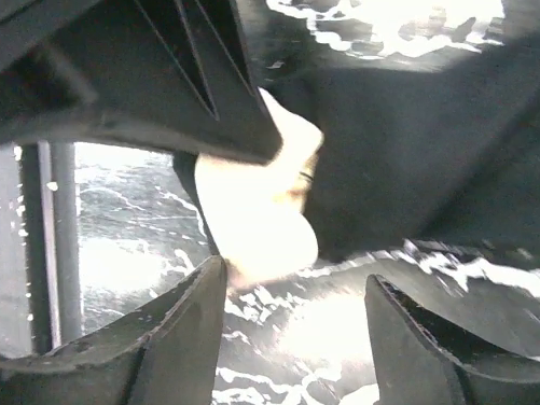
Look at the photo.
Question: How far from the surface at (x=334, y=138) is the surface at (x=258, y=251) in mm? A rough figure will do. Reply in plain English.
Answer: Just about 57 mm.

Question: When you look at this photo, can you tell me which of the two, the surface at (x=24, y=254) or the surface at (x=334, y=138), is positioned farther away from the camera that took it? Reply in plain English.
Answer: Farther: the surface at (x=24, y=254)

Question: So how far away from us is the surface at (x=66, y=312) in this picture in mm? A rough figure will do. Reply in plain English.
Answer: Approximately 271 mm.

Question: In three-dimensional space, how far apart are the surface at (x=18, y=256) and the surface at (x=206, y=30) in mm? A rough figure will do. Reply in plain English.
Answer: It comes to 214 mm.

Question: Estimate the distance from the camera to the surface at (x=206, y=30). (Unit: mm) A rough figure will do. Reply in plain English.
Answer: About 136 mm.

Question: Determine the distance from the surface at (x=24, y=254) to the surface at (x=66, y=312). (Unit: mm) A rough figure will do. Reply in plain English.
Answer: Somewhere around 45 mm.

